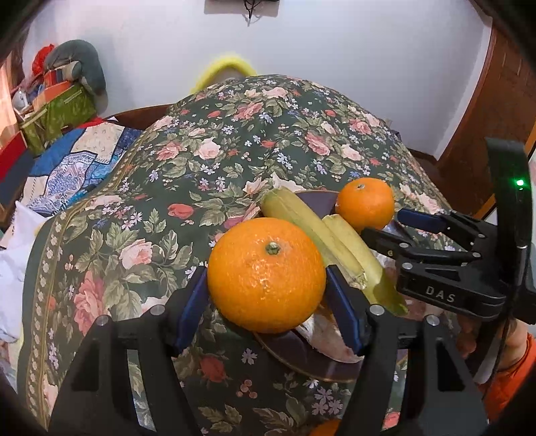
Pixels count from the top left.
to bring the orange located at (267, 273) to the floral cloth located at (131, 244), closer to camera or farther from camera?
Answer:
Farther.
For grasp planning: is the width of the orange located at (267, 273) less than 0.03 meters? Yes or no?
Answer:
No.
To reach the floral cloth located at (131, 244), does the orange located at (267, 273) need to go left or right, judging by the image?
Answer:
Left.
